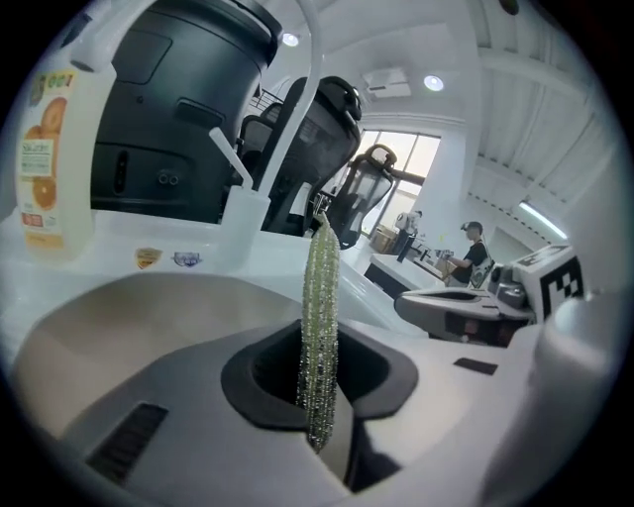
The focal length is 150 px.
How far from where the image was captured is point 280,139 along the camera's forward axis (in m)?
0.16

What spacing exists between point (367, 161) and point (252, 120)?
2.747 feet

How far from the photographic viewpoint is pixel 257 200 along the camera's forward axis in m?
0.18

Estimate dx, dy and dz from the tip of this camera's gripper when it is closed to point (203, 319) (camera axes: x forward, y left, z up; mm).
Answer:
(47, 153, -38)

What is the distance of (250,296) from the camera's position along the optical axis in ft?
0.62

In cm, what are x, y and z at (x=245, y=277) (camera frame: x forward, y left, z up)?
(19.8, 9.9, -4.0)

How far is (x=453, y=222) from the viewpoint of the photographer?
9.942 ft

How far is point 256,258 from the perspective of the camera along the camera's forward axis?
0.807ft

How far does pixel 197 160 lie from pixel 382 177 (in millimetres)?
1144

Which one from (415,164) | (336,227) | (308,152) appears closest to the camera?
(308,152)

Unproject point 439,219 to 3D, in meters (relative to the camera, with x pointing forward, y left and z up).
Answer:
(3.307, -3.342, 0.821)

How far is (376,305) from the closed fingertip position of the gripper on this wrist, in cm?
19.8

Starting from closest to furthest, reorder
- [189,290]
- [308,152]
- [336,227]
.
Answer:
[189,290] → [308,152] → [336,227]

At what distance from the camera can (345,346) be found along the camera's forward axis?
7.4 centimetres

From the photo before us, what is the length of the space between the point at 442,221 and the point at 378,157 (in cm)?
376.5

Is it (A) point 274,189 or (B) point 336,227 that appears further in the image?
(B) point 336,227

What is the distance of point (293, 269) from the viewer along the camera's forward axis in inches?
10.96

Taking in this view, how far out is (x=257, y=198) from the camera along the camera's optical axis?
17.8cm

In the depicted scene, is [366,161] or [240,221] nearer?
[240,221]

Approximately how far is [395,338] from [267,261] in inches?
9.15

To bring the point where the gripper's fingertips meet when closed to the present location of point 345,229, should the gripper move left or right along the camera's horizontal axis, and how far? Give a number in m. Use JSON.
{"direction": "right", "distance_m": 0.217}

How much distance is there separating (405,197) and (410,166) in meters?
1.09

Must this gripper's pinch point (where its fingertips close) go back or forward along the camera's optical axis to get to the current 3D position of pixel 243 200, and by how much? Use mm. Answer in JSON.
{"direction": "forward", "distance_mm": 57}

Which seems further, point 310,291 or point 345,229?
point 345,229

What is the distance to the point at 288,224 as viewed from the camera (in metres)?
0.69

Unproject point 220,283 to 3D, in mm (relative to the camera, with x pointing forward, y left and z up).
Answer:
(174, 124, -45)

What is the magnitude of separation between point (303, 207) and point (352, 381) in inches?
27.97
